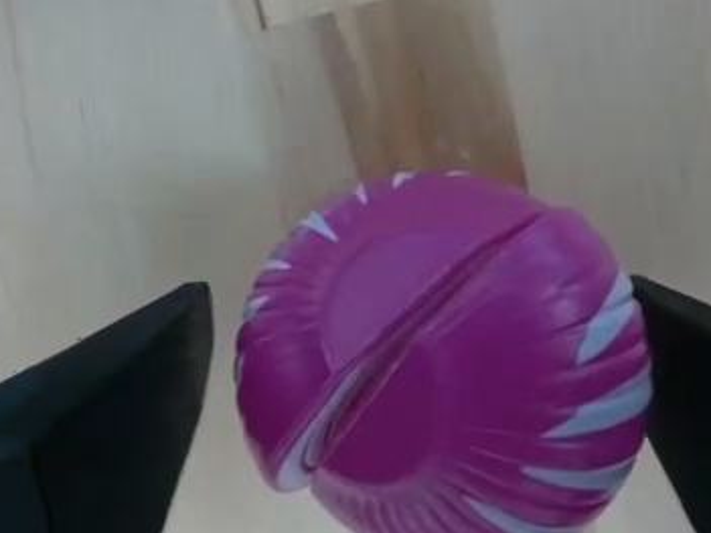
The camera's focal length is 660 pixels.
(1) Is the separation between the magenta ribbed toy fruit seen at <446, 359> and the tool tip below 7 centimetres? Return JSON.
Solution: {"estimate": true}
